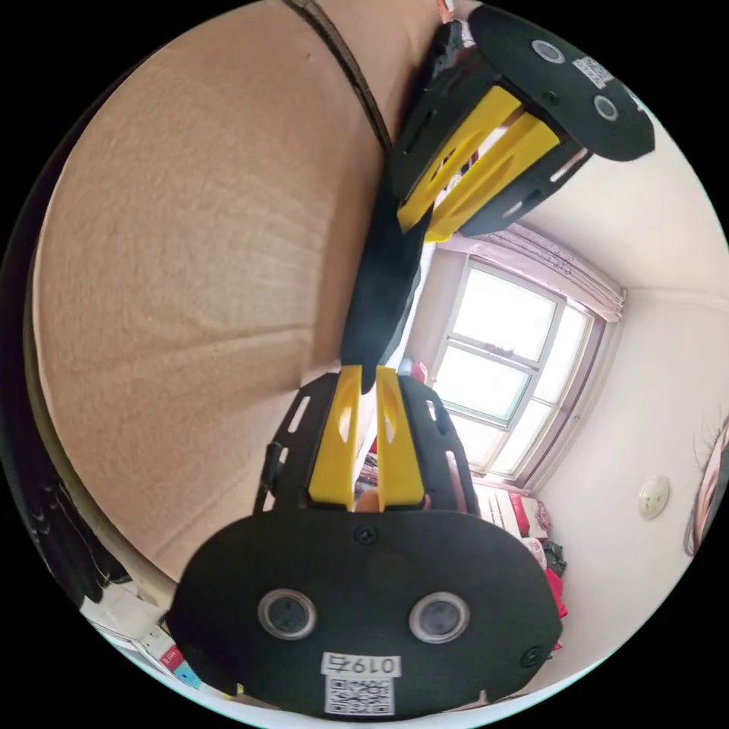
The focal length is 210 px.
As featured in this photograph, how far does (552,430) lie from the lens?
2.842 m

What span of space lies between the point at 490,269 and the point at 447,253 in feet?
2.530

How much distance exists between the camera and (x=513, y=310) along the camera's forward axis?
2.761 m

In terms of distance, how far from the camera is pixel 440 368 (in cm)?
335.6

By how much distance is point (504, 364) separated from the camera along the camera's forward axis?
3.009m

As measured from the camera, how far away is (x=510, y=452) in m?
3.392

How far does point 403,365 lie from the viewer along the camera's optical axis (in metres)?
2.602

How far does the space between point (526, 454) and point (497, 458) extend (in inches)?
25.60

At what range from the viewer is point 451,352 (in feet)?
10.625

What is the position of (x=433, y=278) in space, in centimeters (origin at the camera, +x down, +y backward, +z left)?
(-123.8, -270.3, -93.9)

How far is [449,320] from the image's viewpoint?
2851 millimetres

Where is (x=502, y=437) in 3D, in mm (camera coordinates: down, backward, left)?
(1268, -3307, -2493)

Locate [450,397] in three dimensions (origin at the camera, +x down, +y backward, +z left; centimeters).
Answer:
(50.0, -346.1, -145.3)

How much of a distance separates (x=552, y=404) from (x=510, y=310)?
6.153 ft

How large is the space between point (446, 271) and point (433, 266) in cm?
19.4

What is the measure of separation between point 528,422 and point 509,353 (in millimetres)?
1410

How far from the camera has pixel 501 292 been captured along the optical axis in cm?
275.4

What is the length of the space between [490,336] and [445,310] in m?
0.891
